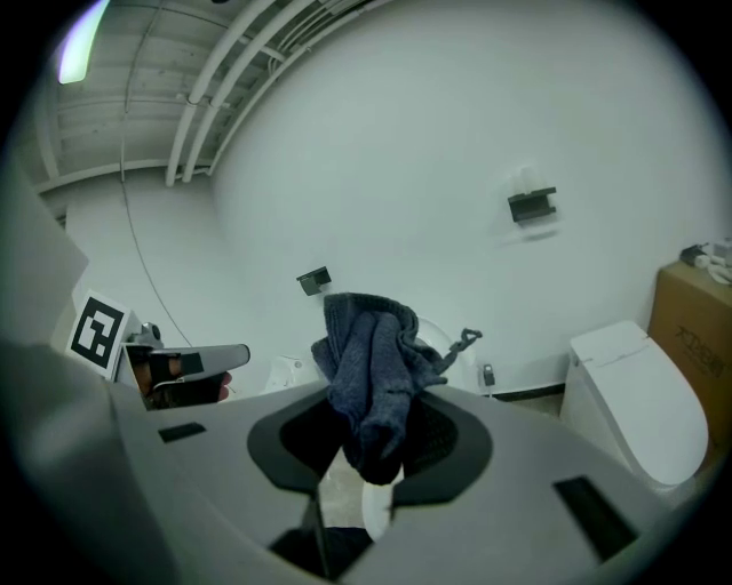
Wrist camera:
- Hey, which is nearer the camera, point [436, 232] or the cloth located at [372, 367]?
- the cloth located at [372, 367]
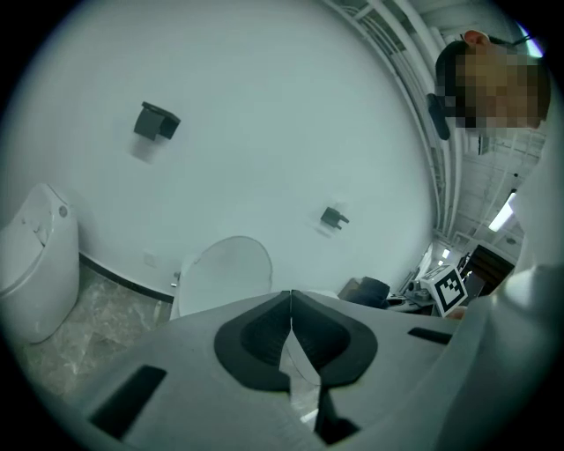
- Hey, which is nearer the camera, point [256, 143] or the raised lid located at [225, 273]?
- the raised lid located at [225, 273]
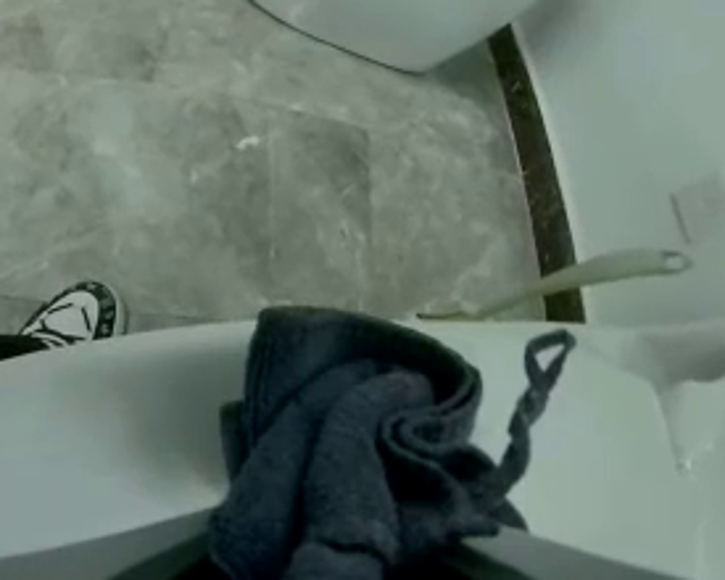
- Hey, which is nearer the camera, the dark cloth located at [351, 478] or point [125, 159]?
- the dark cloth located at [351, 478]
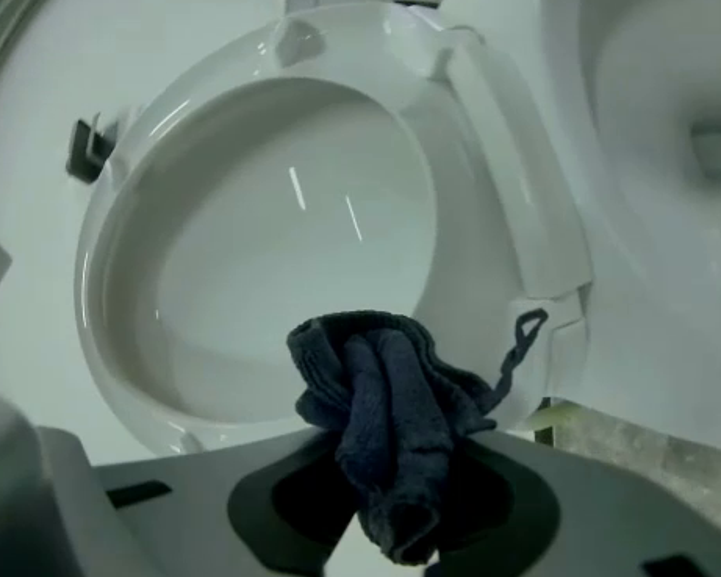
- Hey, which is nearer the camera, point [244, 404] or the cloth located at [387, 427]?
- the cloth located at [387, 427]
